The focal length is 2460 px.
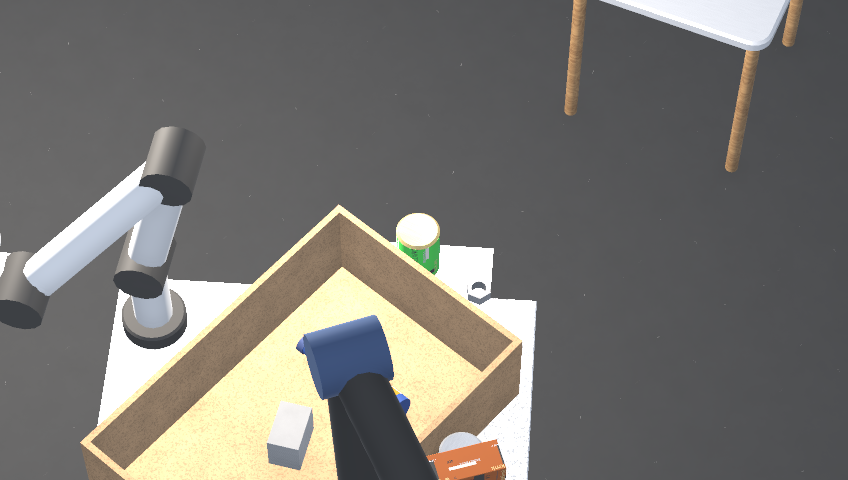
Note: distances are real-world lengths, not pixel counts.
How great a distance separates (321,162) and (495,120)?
401 mm

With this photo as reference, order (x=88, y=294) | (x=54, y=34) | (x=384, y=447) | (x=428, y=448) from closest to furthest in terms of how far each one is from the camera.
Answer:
(x=384, y=447), (x=428, y=448), (x=88, y=294), (x=54, y=34)

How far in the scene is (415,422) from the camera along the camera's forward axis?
406.2 cm

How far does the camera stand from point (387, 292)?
416.8 centimetres

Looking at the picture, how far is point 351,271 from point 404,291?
0.451 feet

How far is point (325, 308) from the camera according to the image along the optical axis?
4.183 m

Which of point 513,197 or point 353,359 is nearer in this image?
point 353,359

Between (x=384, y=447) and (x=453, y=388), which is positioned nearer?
(x=384, y=447)

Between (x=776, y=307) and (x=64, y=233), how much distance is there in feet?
6.322

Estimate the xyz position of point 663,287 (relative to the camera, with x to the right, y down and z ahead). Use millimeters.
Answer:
(509, 101, 5227)

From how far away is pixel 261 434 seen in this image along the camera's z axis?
404.9 cm

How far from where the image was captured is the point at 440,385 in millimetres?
4100

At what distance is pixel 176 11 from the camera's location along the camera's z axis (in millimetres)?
5635

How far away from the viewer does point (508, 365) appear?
13.021 ft

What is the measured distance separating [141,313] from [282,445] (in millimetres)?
346

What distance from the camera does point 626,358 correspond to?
16.834 feet

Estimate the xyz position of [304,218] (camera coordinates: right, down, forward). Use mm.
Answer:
(-258, -47, 5322)
